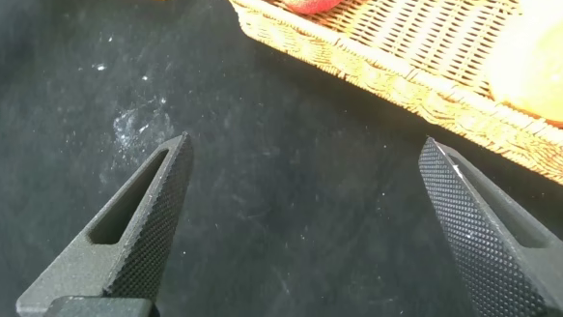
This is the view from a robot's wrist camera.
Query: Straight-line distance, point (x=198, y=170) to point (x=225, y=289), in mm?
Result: Close to 114 millimeters.
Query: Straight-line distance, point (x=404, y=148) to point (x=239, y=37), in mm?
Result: Close to 197 millimeters.
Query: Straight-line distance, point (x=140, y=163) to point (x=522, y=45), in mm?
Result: Close to 337 millimeters.
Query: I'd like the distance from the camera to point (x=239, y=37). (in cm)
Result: Somewhere near 32.4 centimeters.
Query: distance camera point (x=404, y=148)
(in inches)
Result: Its depth is about 10.2 inches.
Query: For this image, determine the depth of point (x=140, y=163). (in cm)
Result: Looks like 32.7 centimeters.
